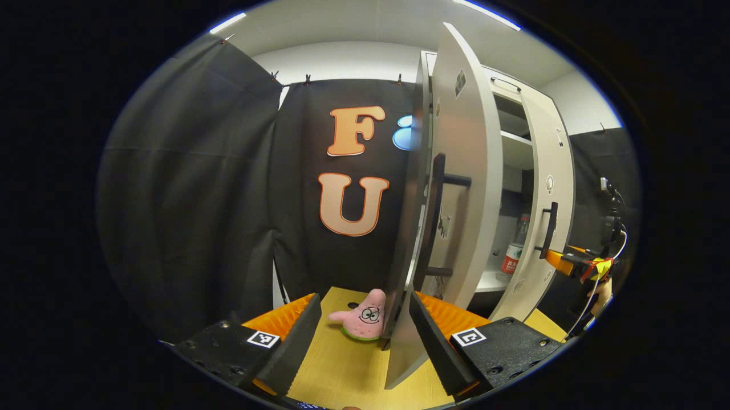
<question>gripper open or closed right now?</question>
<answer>Open, jaws apart</answer>
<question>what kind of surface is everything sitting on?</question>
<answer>It's a light yellowish wood-look tabletop.</answer>
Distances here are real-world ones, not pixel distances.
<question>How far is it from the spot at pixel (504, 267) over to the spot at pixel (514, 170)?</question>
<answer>It's about 19.0 in.</answer>
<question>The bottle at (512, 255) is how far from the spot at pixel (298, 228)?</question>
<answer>Just about 35.5 in.</answer>
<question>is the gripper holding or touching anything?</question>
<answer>It isn't holding anything, though the right jaw is right by the cabinet door and may be touching it.</answer>
